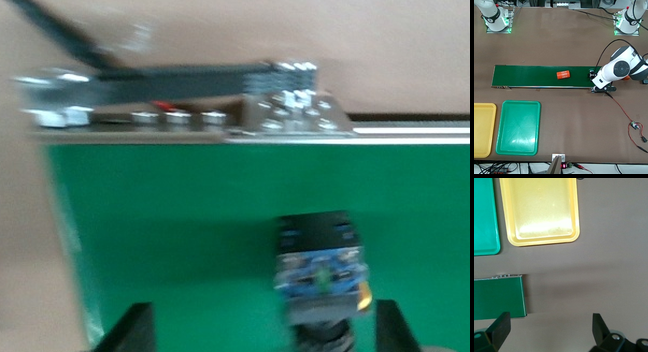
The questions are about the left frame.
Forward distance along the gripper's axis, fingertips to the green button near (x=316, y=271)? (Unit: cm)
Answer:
1.6
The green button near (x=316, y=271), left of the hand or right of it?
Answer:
right
